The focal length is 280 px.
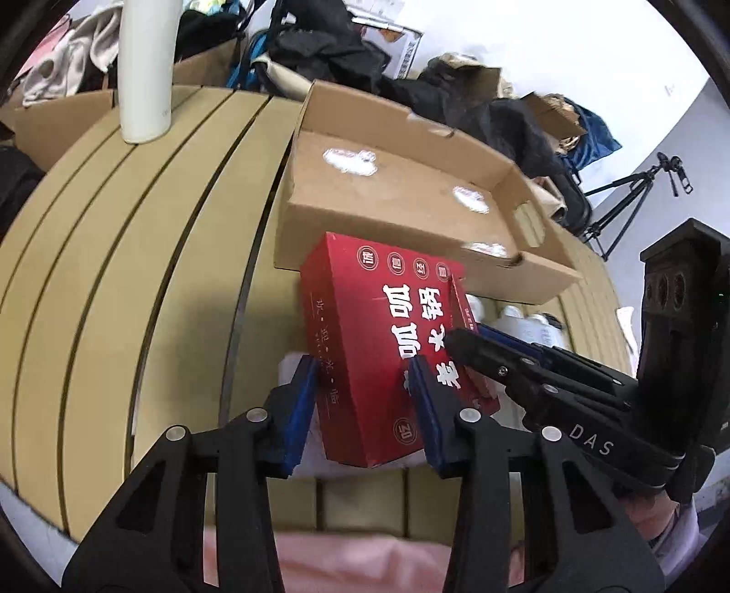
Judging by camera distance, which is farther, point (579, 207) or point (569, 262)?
point (579, 207)

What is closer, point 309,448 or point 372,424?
point 372,424

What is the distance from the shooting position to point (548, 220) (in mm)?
292

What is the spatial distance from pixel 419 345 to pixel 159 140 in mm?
317

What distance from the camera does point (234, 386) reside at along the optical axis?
146mm

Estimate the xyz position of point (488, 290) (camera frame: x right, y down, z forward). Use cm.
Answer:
(11.8, 0.0, 24.6)

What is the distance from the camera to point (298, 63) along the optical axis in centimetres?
37.7

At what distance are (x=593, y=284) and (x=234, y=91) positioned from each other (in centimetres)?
76.0

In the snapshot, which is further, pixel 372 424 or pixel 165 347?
pixel 165 347

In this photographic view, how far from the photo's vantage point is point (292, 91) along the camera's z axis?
0.391 metres

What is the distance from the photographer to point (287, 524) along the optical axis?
0.115 meters

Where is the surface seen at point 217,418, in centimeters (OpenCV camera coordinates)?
(-8.3, 7.3, 13.2)

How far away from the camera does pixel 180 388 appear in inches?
5.16

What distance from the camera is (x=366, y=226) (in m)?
0.159

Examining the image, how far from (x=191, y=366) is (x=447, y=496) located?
0.627ft

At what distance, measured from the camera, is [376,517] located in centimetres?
13.3

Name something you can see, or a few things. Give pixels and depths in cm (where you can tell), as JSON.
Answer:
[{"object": "open cardboard tray", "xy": [402, 182], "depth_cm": 30.4}, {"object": "tripod", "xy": [634, 192]}, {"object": "tall white flask", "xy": [145, 68]}]

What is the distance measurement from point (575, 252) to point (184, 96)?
0.772m
